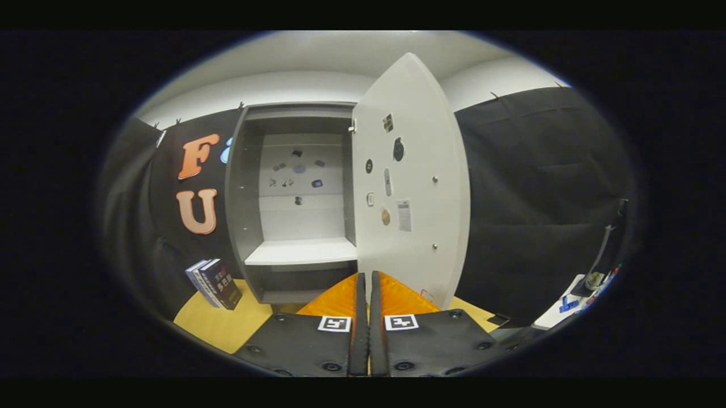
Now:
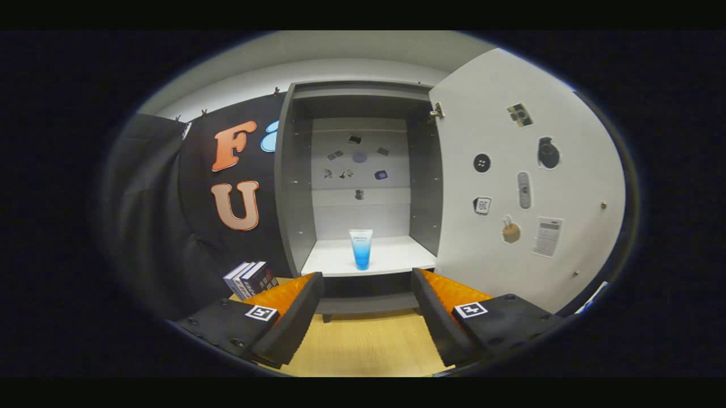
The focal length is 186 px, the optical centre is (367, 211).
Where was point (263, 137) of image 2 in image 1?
[223, 150]
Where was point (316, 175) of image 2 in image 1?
[263, 184]
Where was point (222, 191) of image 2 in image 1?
[186, 198]
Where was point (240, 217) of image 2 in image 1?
[200, 221]
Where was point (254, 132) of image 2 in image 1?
[216, 145]
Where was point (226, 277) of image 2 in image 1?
[187, 270]
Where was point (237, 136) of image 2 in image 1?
[202, 148]
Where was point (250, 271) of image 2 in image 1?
[207, 265]
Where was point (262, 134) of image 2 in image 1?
[222, 146]
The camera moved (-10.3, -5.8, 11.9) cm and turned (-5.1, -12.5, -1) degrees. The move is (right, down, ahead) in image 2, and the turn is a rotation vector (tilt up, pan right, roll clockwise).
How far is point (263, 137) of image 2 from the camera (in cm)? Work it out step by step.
Match in image 1: (223, 150)
Lens distortion: too large to triangulate
Depth ≈ 78.6 cm
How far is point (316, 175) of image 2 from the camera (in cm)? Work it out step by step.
Match in image 1: (263, 184)
Lens distortion: too large to triangulate
Depth ≈ 68.3 cm
